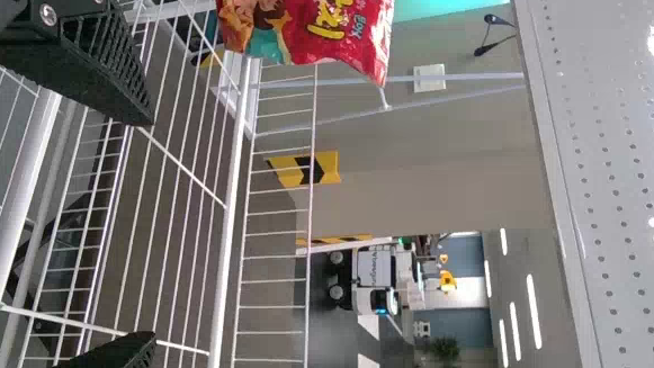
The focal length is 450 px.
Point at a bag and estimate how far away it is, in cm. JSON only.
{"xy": [305, 14], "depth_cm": 49.4}
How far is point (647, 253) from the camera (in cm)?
39.2
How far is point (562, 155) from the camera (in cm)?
44.2
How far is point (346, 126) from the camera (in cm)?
174.6
